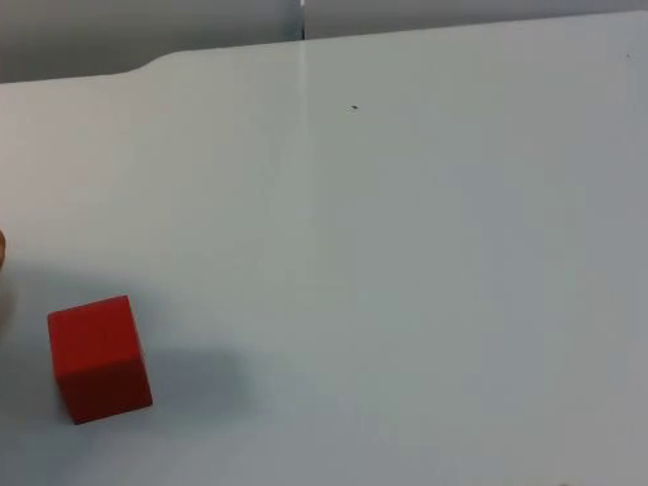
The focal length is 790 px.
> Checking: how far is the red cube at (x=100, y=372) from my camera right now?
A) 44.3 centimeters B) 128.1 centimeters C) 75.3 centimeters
A
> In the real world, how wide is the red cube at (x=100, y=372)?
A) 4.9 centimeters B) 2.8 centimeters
A
